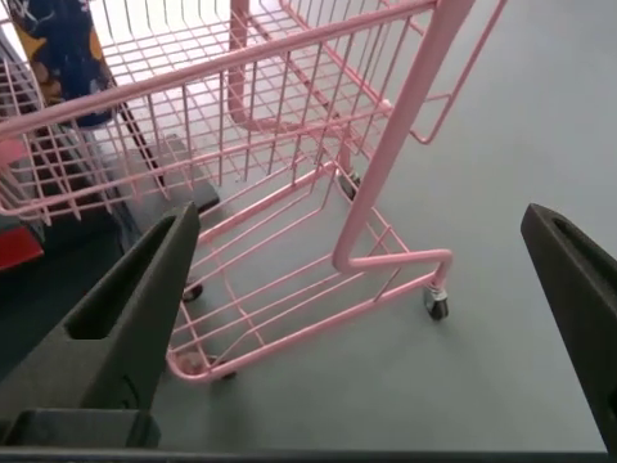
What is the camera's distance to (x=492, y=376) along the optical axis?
925 millimetres

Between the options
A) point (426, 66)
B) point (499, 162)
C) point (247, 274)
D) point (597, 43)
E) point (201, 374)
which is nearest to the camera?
point (426, 66)

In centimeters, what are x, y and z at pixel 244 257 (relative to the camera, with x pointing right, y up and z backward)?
(-15.2, -6.5, -103.5)

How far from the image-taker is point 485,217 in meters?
1.147

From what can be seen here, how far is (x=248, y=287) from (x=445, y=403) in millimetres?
506

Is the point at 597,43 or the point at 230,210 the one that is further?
the point at 597,43

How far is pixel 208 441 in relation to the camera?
84.8 centimetres

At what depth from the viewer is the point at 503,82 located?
56.89 inches

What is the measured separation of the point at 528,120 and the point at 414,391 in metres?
0.976

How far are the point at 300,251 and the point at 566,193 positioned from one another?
2.644 ft

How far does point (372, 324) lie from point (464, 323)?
8.77 inches

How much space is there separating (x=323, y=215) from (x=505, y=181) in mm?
566

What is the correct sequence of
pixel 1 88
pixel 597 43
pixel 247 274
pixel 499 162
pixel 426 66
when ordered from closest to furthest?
pixel 426 66 → pixel 1 88 → pixel 247 274 → pixel 499 162 → pixel 597 43

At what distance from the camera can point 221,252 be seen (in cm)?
105.5

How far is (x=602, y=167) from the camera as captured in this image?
1.253 metres

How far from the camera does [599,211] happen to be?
1.168 m

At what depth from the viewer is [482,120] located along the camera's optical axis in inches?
53.02

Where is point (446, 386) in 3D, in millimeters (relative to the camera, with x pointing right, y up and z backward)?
(305, -341, -912)

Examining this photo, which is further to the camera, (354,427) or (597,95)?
(597,95)

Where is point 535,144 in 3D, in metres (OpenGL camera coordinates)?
(0.718, 0.273, -1.298)

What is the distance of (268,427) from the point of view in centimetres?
86.7

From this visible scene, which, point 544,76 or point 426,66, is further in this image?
point 544,76

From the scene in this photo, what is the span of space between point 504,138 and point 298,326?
2.928 feet
